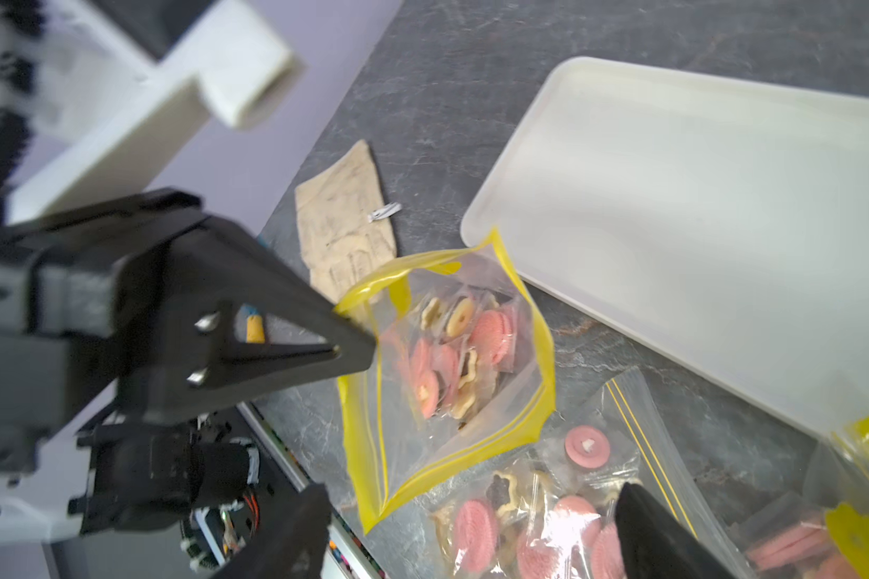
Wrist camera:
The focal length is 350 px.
Q1. If I add a logo on one half, which half makes it overlap the part of the ziploc bag @ (857, 552), right or left?
A) right
B) left
A1. A

Q2. Which direction, right or left, would you tug the yellow zip strip @ (612, 379) to get it nearer the middle of the image?
A) right
B) left
A2. B

Q3. Suppose the ziploc bag @ (857, 552) gets nudged to the right in the picture; would it end up more centred?
A) yes
B) no
A3. B

